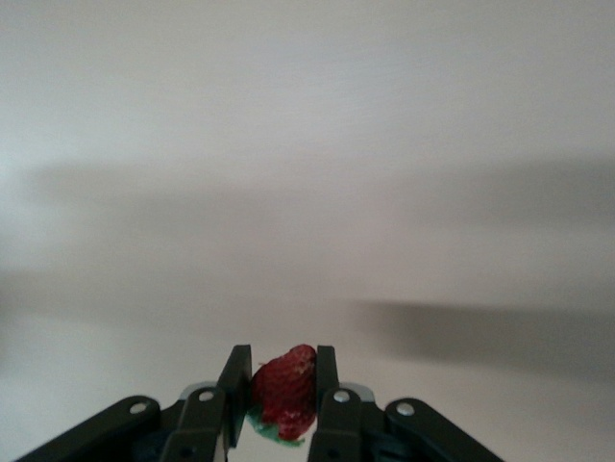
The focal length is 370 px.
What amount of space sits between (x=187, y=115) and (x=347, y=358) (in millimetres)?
192

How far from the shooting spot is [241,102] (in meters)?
0.230

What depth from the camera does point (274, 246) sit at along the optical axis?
24.4 cm

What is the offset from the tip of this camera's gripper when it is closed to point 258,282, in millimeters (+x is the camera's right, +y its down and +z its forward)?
(-25, -25, 92)

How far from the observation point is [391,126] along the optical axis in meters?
0.198

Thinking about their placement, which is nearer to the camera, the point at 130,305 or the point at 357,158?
the point at 357,158

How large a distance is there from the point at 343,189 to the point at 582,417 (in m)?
0.173

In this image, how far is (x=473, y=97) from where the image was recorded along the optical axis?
0.587 ft

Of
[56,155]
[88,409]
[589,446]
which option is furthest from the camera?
[88,409]

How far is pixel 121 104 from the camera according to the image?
0.888 feet

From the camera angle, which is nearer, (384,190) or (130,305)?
(384,190)

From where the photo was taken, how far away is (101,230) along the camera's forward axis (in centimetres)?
31.1

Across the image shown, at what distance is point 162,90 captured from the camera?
252 millimetres

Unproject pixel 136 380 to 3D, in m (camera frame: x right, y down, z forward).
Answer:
(-0.158, 0.135, 0.337)

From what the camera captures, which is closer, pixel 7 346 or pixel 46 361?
pixel 46 361

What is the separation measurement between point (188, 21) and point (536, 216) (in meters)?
0.231

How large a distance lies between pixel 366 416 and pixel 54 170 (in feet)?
1.092

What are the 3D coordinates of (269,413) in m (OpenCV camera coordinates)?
(-0.015, 0.065, 0.133)

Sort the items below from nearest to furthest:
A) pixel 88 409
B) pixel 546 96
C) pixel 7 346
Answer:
pixel 546 96, pixel 88 409, pixel 7 346

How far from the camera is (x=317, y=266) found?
0.769ft

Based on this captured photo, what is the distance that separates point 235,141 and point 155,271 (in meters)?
0.131

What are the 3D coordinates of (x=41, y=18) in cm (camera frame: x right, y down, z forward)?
(-20.6, -16.4, 28.4)

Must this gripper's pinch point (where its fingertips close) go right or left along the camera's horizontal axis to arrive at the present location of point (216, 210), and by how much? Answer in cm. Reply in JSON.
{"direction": "left", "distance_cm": 5.3}

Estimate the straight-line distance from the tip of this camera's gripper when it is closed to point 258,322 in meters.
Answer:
0.103

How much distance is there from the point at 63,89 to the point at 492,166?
0.315 metres

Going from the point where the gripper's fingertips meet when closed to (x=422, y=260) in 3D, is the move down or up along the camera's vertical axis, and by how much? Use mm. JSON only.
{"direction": "up", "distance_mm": 44}

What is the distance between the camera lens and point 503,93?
6.84 inches
